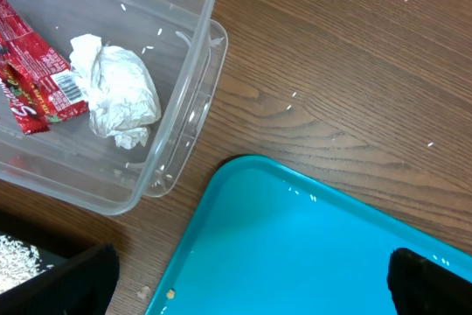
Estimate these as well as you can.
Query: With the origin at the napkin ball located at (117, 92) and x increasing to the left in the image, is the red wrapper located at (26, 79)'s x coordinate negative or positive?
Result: Positive
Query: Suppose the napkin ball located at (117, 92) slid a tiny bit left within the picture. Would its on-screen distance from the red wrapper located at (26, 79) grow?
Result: No
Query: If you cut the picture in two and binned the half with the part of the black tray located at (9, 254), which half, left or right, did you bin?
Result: Left
